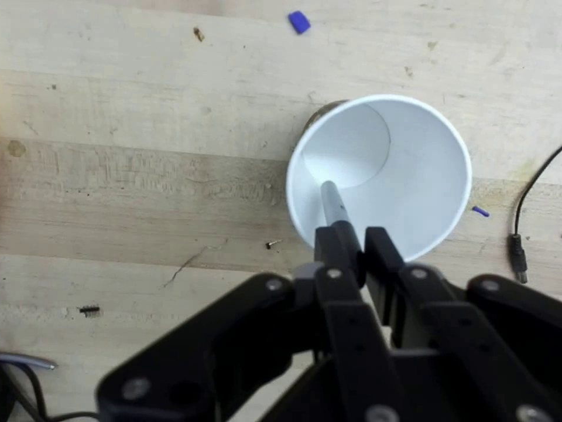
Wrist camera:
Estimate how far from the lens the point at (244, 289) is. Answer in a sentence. I'd say 11.8 cm.
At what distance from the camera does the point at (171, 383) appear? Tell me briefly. Depth: 8.5 cm.
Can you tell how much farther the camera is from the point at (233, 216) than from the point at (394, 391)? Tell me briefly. Roughly 25.1 cm.
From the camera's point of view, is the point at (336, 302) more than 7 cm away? Yes.
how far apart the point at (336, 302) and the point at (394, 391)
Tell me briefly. Estimated: 3.5 cm.
